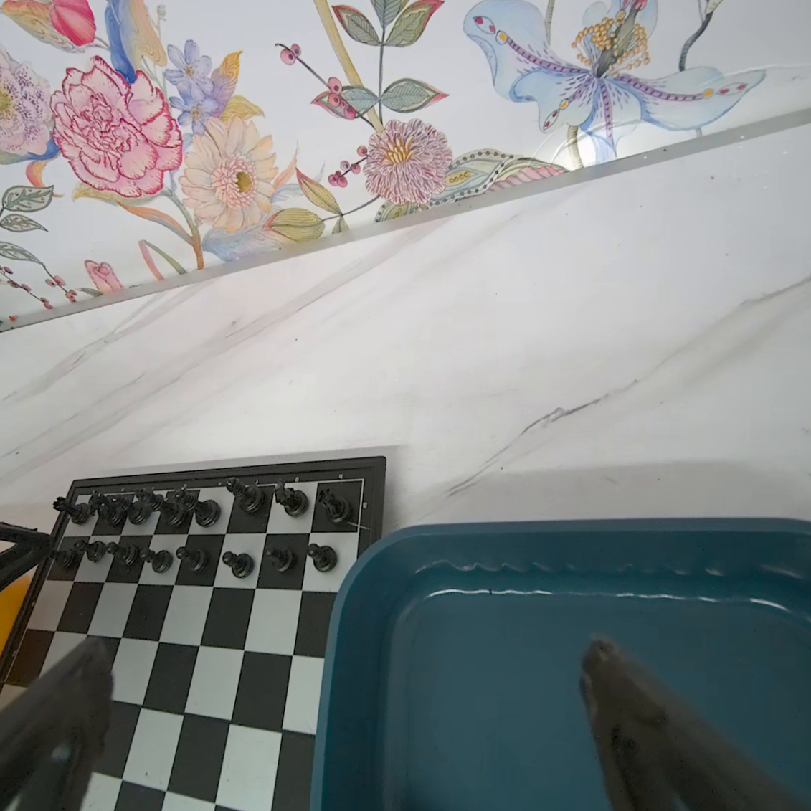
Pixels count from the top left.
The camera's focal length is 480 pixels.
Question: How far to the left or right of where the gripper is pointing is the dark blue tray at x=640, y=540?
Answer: 13.9 cm to the right

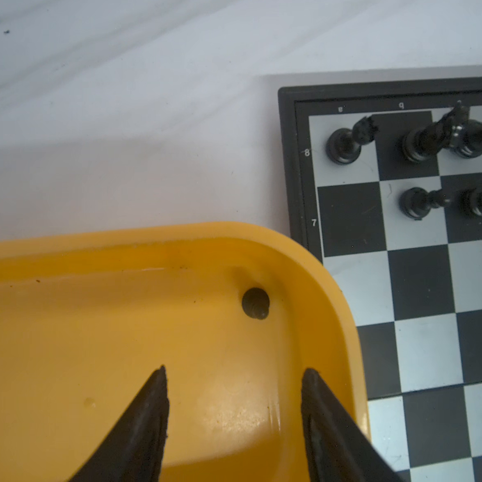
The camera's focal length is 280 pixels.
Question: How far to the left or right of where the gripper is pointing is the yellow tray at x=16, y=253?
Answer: 7.1 cm to the left

